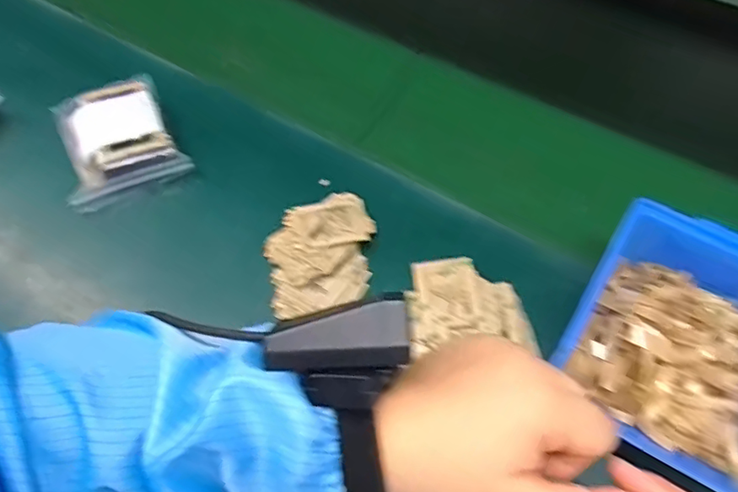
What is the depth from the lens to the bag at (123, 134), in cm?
44.6
